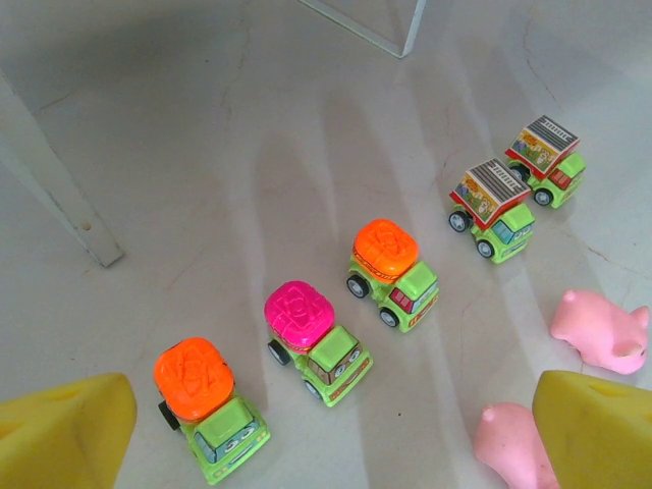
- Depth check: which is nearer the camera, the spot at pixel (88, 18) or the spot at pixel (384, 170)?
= spot at pixel (384, 170)
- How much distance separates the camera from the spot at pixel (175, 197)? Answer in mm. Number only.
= 237
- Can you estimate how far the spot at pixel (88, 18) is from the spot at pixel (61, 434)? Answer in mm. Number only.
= 368
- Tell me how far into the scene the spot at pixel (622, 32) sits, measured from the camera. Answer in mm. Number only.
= 414
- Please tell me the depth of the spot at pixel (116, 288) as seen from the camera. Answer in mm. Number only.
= 202
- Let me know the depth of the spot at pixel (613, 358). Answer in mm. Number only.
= 191
